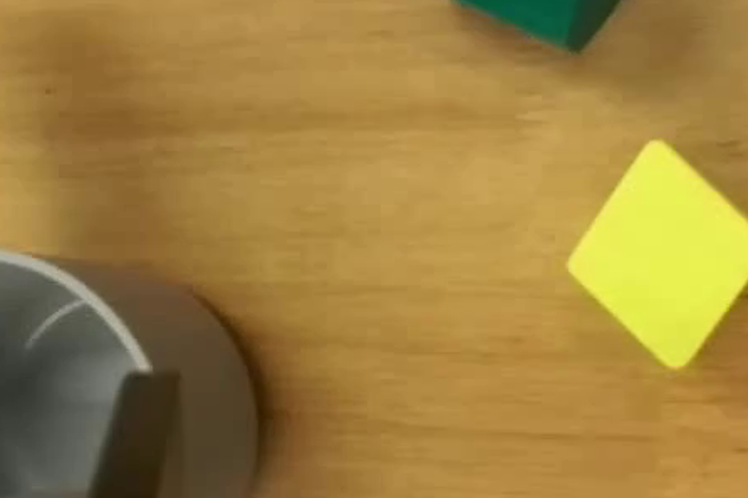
**Question:** Starting above the round light grey long-handled cup, does the gripper need to move left in the image to reach the small yellow wooden cube-like block located at (671, 252)?
**Answer:** no

**Question:** Would it be wrong to say the small yellow wooden cube-like block located at (671, 252) is in the right half of the picture?
**Answer:** no

**Question:** Reading the photo as a north-up map, which of the round light grey long-handled cup or the small yellow wooden cube-like block located at (671, 252) would you reach first when walking in from its southern edge?
**Answer:** the round light grey long-handled cup

**Question:** With the camera turning rightward, would whatever is at the centre of the current view leave the shot earlier or later than the round light grey long-handled cup?
**Answer:** later

